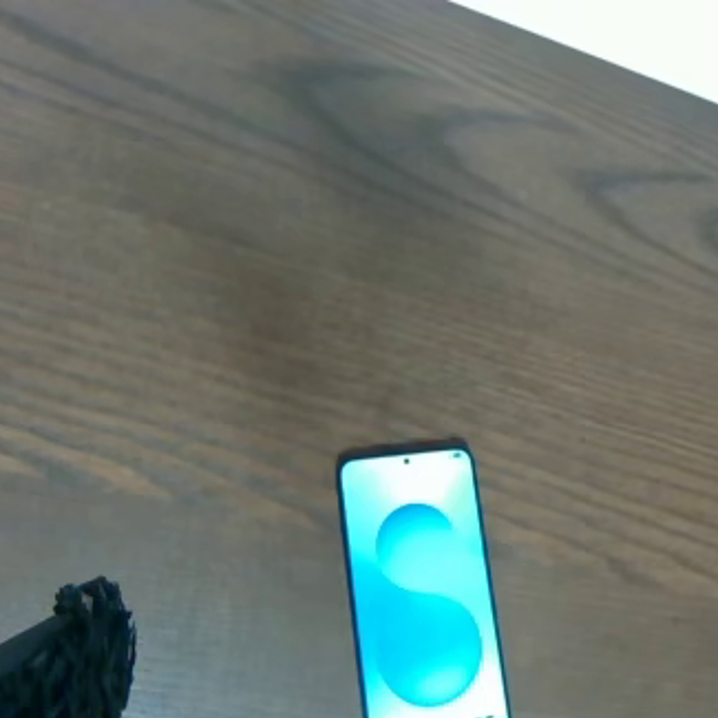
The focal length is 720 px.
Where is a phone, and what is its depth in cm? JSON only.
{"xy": [436, 710], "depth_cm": 35.9}
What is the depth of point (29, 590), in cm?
32.6
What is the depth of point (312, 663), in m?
0.355
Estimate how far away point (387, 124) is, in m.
0.436
